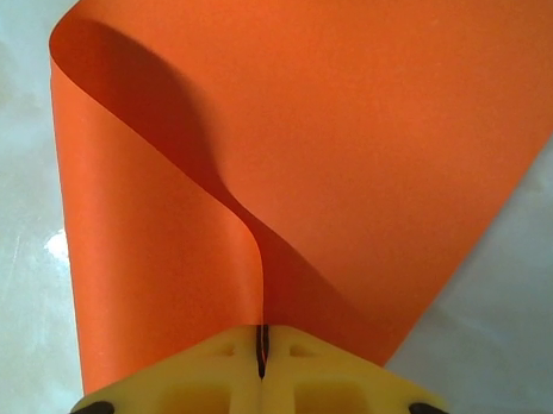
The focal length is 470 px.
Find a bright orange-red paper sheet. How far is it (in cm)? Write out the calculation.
Location: (299, 125)
Endpoints: (57, 137), (548, 137)
Size in pixels = 548 − 57 = 491 px
Real size ≈ 10.2 cm
Depth = focal length × real size ÷ size in pixels = 470 × 10.2 ÷ 491 = 9.8 cm
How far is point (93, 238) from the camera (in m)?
0.102
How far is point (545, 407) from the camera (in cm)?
8.5
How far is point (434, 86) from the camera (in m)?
0.089
